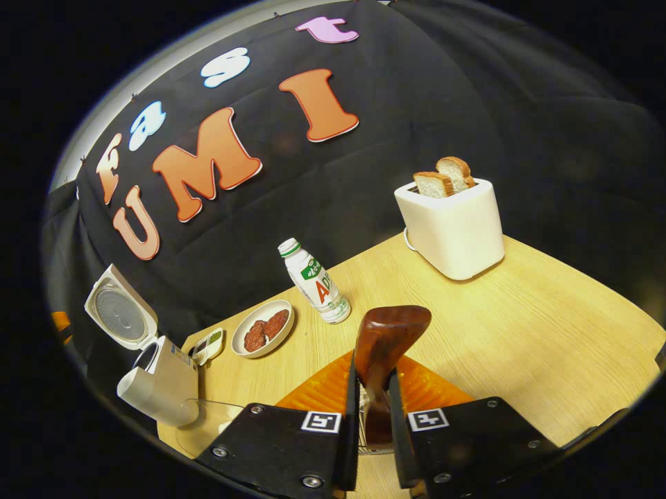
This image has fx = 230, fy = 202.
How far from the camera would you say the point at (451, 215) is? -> Around 27.0 cm.
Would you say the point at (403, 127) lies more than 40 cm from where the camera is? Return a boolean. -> True
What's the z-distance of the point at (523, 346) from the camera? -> Around 16.8 cm.
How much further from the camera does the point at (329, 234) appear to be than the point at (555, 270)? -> Around 48.8 cm.
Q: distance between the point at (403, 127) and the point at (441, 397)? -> Around 71.7 cm.
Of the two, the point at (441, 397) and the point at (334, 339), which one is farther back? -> The point at (334, 339).
